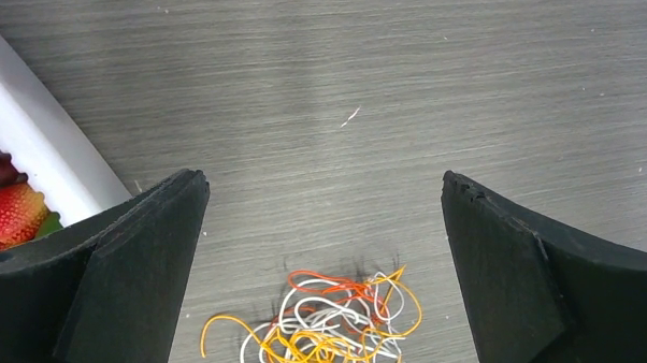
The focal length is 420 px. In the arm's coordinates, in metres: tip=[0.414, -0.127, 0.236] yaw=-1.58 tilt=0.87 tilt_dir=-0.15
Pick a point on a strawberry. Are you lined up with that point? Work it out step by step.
Strawberry: at (16, 211)
Spot straight below the gripper: (282, 142)
Gap right in the image: about -0.171 m
Gap up in the image: about -0.038 m
Image right, in the arm's axes = (cos(yaw), sin(yaw)) = (cos(-1.58), sin(-1.58)) = (-0.009, -1.000)
Image up, in the arm's axes = (-sin(yaw), cos(yaw)) = (1.000, -0.009)
Move = gap right * image right + gap up * image up = -0.171 * (-0.009, -1.000) + (-0.038) * (1.000, -0.009) = (-0.036, 0.171) m
New position = tip + move = (0.414, -0.127) + (-0.036, 0.171) = (0.378, 0.044) m
Distance to move = sqrt((-0.036)^2 + 0.171^2) = 0.175 m
Lined up (within 0.02 m)? 0.175 >= 0.02, so no
